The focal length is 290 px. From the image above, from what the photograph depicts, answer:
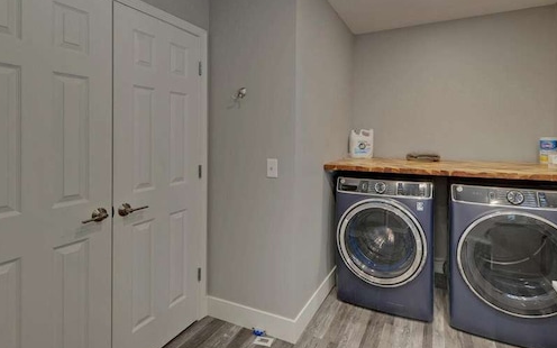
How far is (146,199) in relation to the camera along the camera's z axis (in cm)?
177

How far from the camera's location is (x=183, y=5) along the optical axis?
1.86 metres

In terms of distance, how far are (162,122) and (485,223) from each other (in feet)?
7.03

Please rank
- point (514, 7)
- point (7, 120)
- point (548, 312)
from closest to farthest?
point (7, 120), point (548, 312), point (514, 7)

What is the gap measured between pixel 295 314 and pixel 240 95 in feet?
4.97

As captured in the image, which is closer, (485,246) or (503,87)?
(485,246)

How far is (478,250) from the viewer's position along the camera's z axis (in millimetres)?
1851

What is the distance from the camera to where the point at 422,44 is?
2.59 metres

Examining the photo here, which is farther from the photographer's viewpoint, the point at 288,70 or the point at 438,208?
the point at 438,208

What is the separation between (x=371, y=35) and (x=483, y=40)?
102cm

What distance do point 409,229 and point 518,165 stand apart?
1.07 m

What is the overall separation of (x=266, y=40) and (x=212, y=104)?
23.5 inches

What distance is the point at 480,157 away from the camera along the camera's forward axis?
247 centimetres

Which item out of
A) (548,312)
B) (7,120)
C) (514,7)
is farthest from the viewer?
(514,7)

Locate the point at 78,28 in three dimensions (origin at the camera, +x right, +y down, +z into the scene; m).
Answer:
(-0.93, -0.69, 1.39)

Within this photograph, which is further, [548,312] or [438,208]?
[438,208]

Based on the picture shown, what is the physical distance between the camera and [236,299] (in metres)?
2.16

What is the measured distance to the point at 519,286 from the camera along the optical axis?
179 cm

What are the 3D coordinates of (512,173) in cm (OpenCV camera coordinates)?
(148, -1, 170)

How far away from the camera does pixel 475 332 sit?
6.19ft

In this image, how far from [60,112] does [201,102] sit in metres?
0.84

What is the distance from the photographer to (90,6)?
4.65ft

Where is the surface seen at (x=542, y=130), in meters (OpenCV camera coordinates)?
(2.23, -0.37, 2.21)
